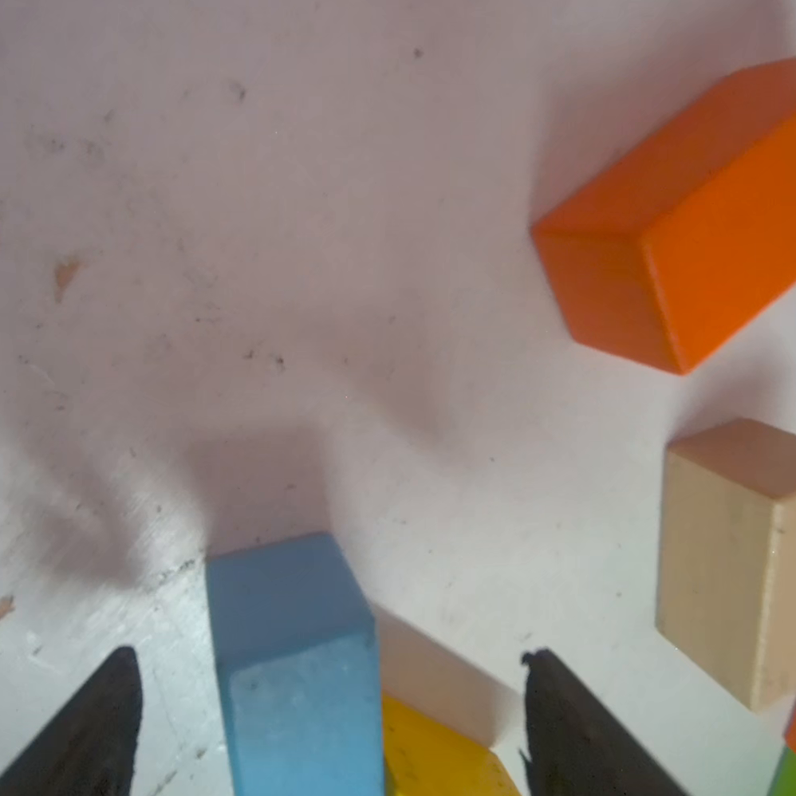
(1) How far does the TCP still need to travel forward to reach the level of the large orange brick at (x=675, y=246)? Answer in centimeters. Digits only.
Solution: 2.8
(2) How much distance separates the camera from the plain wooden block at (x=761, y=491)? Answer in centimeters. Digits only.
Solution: 12.3
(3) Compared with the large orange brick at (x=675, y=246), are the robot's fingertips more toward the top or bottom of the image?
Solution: bottom
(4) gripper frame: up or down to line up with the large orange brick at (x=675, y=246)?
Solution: up
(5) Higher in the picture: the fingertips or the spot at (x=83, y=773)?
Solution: the fingertips
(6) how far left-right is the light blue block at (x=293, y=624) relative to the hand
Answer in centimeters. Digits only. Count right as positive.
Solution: -0.6
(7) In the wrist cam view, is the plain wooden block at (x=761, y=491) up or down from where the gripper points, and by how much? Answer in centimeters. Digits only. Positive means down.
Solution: -1.0
